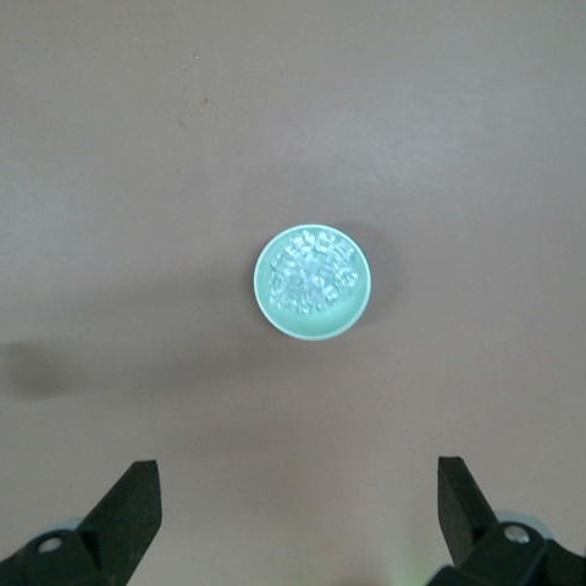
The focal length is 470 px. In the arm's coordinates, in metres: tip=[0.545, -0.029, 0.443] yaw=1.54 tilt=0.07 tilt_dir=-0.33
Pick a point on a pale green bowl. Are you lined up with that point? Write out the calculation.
Pale green bowl: pixel (325, 324)
Spot straight below the gripper: (324, 283)
Gap right in the image ≈ 0.000 m
Gap up in the image ≈ -0.048 m
Image right, in the arm's axes = (cos(yaw), sin(yaw)) = (cos(1.54), sin(1.54)) = (0.031, 1.000)
Image up, in the arm's axes = (-sin(yaw), cos(yaw)) = (-1.000, 0.031)
Move = gap right × image right + gap up × image up = 0.000 × (0.031, 1.000) + (-0.048) × (-1.000, 0.031) = (0.048, -0.001) m
Goal = tip + move = (0.545, -0.029) + (0.048, -0.001) = (0.593, -0.030) m
Distance to move = √(0.048² + (-0.001)²) = 0.048 m
Lined up (within 0.02 m)? 0.048 ≥ 0.02, so no
